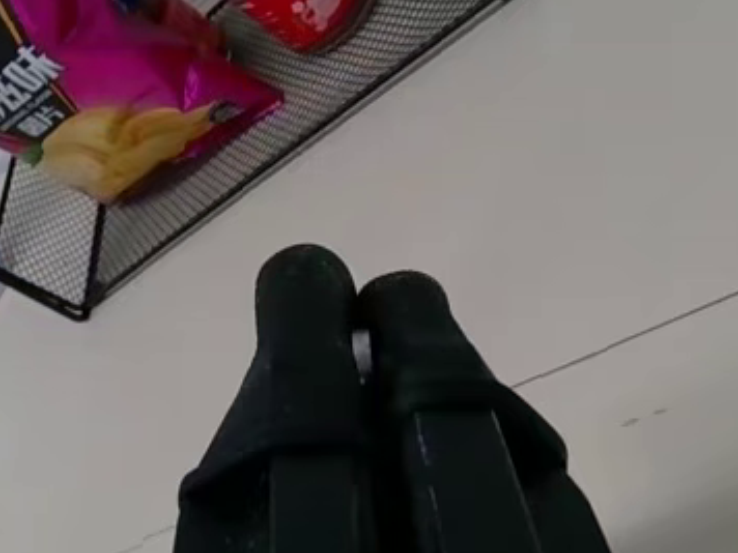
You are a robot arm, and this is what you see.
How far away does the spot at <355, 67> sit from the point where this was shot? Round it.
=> approx. 39 cm
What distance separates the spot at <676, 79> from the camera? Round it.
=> approx. 27 cm
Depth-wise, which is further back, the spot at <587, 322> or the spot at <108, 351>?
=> the spot at <108, 351>
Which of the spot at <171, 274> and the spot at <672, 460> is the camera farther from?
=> the spot at <171, 274>
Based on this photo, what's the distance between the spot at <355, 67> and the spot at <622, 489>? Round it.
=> approx. 24 cm
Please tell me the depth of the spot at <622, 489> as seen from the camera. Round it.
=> approx. 22 cm
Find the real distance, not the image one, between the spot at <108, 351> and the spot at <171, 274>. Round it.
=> approx. 6 cm
